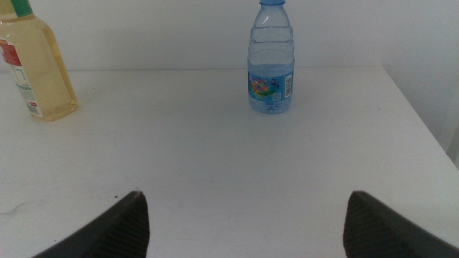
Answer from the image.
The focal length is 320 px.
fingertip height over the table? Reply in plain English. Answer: I'd estimate 14.7 cm.
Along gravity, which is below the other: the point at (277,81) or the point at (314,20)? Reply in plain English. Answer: It's the point at (277,81).
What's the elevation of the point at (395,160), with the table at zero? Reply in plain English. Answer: It's 0.0 cm up.
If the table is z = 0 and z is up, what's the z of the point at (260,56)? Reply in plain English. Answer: It's 8.5 cm up.
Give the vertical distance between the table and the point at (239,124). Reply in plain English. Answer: Its height is 0.0 cm.
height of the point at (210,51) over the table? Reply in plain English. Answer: Its height is 3.6 cm.
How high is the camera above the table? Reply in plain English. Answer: It's 23.9 cm up.
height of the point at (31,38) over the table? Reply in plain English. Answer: Its height is 12.3 cm.
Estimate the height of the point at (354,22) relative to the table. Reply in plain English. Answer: Its height is 8.2 cm.
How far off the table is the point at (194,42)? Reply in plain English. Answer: Its height is 5.4 cm.
